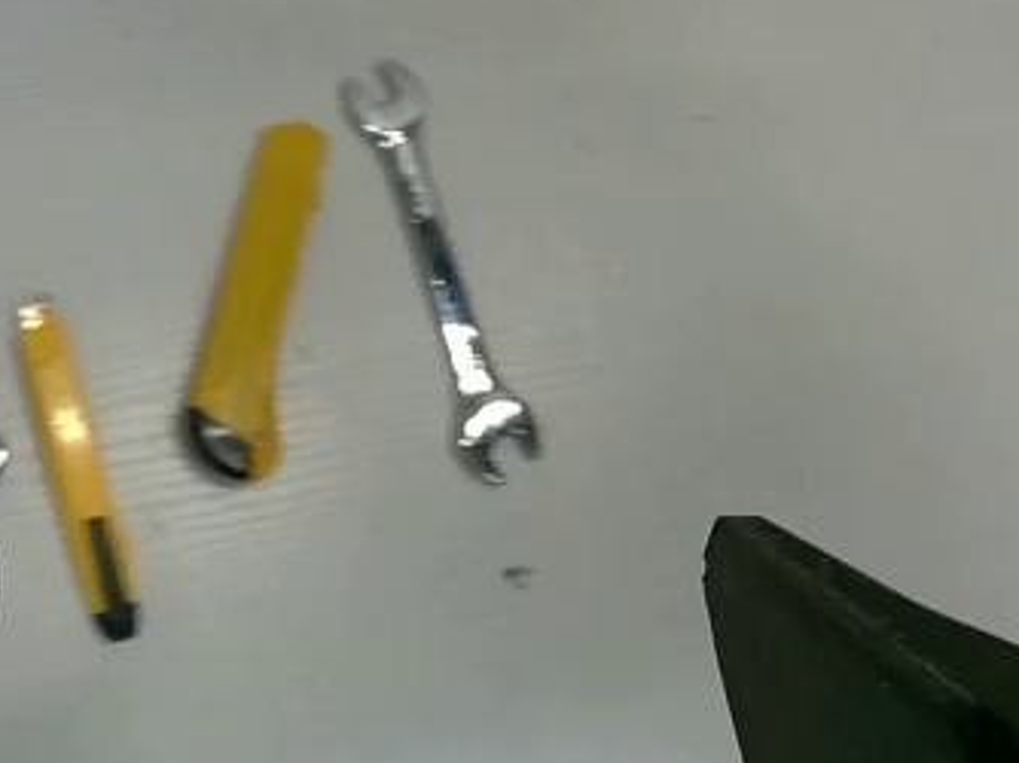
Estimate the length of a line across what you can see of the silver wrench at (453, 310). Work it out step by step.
Real size ≈ 13.8 cm
Edge pixels: (375, 76), (497, 441)
Size in the image = √((497 − 375)² + (441 − 76)²) = 385 px
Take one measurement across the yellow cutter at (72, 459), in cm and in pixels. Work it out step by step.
Real size ≈ 10.6 cm
Edge pixels: (30, 303), (122, 638)
Size in the image = √((122 − 30)² + (638 − 303)²) = 347 px
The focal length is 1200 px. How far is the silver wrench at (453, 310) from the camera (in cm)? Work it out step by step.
Depth = focal length × real size ÷ size in the image = 1200 × 13.8 ÷ 385 = 43.0 cm
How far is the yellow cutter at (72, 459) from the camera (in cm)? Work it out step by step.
Depth = focal length × real size ÷ size in the image = 1200 × 10.6 ÷ 347 = 36.7 cm
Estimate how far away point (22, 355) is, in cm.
36.4
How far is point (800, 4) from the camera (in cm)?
51.5
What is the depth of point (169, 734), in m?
0.37
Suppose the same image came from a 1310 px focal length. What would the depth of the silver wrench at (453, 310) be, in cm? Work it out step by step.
Depth = focal length × real size ÷ size in the image = 1310 × 13.8 ÷ 385 = 47.0 cm
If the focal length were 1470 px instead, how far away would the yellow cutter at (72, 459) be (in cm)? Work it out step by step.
Depth = focal length × real size ÷ size in the image = 1470 × 10.6 ÷ 347 = 44.9 cm
